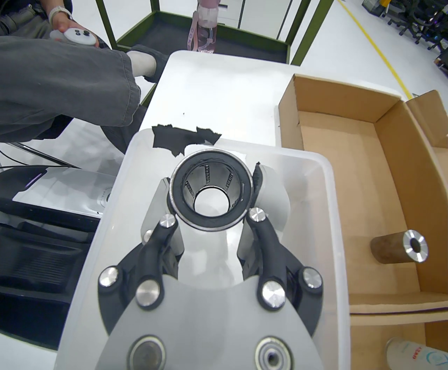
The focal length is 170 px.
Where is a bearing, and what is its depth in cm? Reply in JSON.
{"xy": [180, 197], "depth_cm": 10.5}
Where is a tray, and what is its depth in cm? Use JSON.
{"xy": [328, 210], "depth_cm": 14.4}
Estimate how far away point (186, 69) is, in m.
0.362
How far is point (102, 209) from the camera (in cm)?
44.2
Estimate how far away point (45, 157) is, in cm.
58.1
